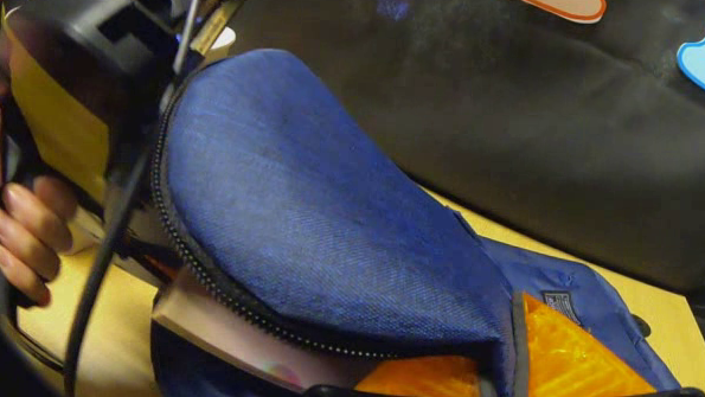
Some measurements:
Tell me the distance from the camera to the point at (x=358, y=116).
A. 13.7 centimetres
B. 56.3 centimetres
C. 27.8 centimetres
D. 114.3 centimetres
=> B.
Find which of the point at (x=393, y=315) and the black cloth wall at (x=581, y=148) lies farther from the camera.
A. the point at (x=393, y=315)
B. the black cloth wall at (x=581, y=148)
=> B.
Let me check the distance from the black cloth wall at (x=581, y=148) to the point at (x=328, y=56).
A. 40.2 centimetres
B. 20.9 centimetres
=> A.
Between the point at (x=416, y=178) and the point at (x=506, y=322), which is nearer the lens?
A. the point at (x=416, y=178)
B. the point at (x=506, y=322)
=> B.
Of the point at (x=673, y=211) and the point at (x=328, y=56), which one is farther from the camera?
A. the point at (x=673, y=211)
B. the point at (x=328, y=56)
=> B.
